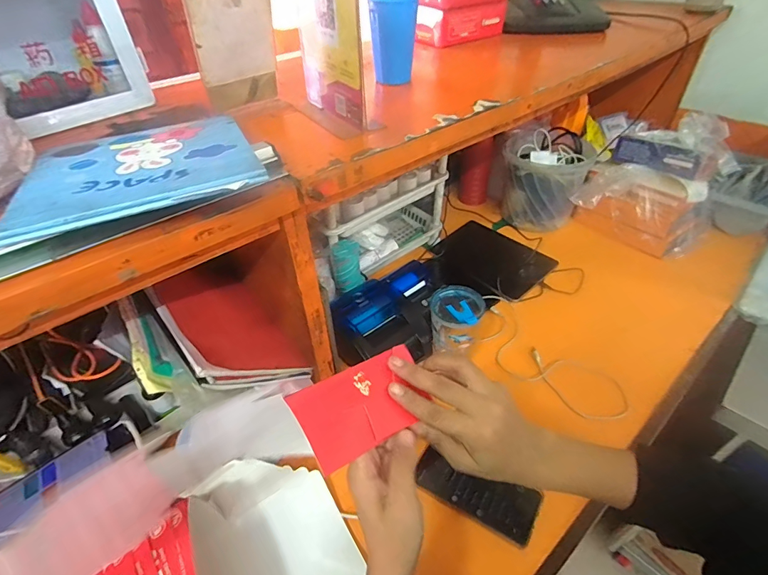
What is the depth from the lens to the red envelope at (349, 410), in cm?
28.9
